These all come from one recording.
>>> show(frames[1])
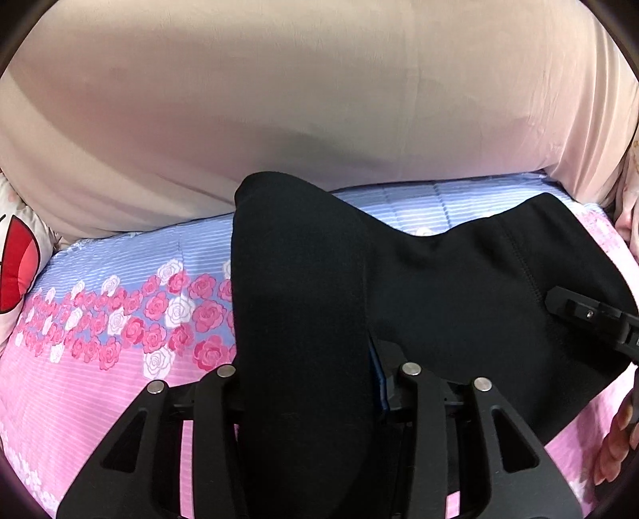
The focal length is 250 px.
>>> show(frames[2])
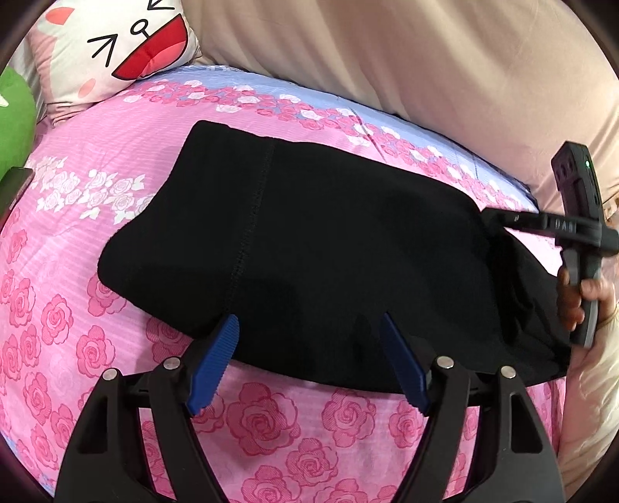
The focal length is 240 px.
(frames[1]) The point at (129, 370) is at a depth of 150 mm.
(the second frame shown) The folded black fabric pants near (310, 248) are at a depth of 160 mm.
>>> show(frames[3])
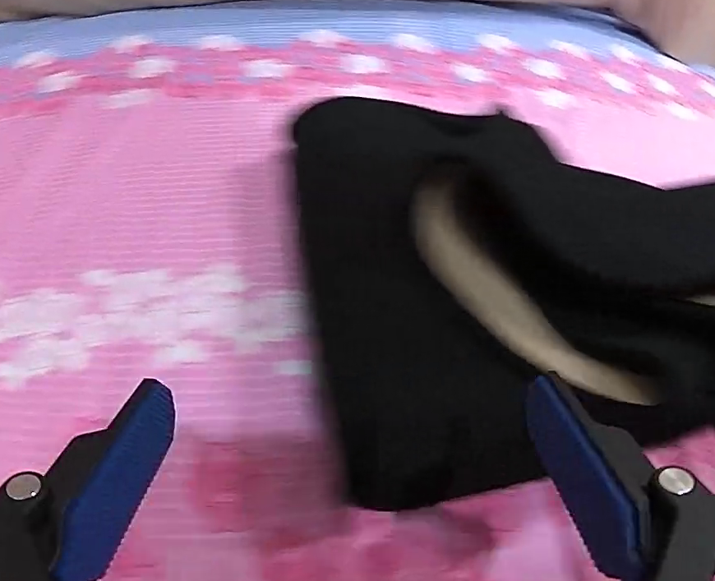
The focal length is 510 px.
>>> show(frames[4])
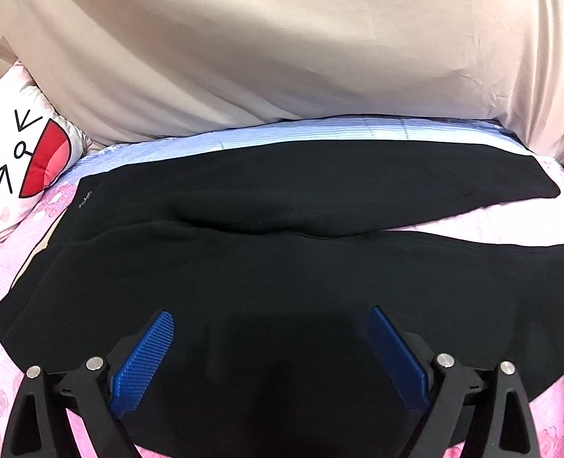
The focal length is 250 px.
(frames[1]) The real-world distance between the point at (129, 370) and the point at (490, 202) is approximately 445 mm.
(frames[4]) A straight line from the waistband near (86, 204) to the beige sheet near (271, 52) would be 359 mm long.
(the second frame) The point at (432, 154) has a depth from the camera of 396 mm.
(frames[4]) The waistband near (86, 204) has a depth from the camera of 311 mm.
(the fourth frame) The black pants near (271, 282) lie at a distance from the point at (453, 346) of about 163 mm.
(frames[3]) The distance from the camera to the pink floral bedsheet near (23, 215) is 273 mm.
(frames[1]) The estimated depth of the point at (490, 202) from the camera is 265 mm.
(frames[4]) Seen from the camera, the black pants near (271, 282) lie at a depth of 210 mm.
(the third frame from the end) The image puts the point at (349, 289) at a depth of 153 mm.
